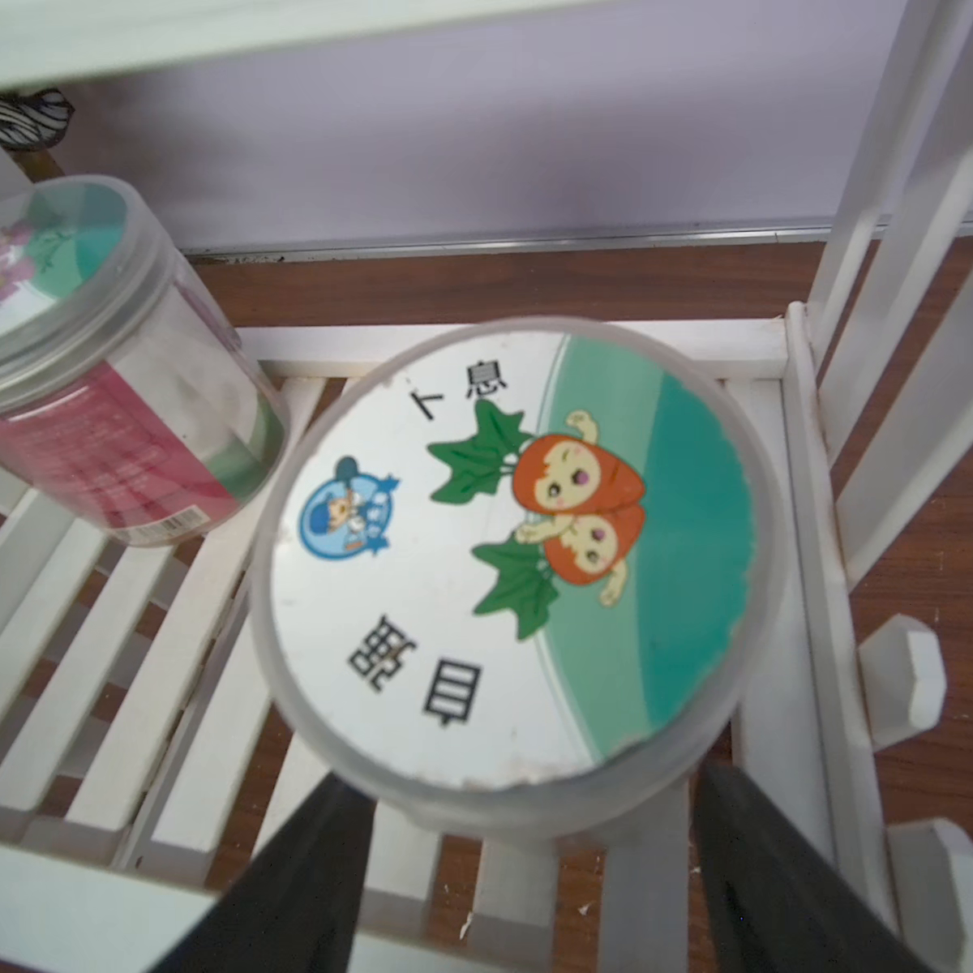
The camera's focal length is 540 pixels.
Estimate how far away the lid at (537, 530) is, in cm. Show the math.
Real size ≈ 9.0 cm
Edges: (401, 806), (635, 334)
Size in the image = √((635 - 401)² + (806 - 334)²) = 527 px
Depth = focal length · real size / size in the image = 540 · 9.0 / 527 = 9.2 cm
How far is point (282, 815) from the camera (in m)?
0.158
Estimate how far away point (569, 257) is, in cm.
50.1
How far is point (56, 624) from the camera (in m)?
0.204
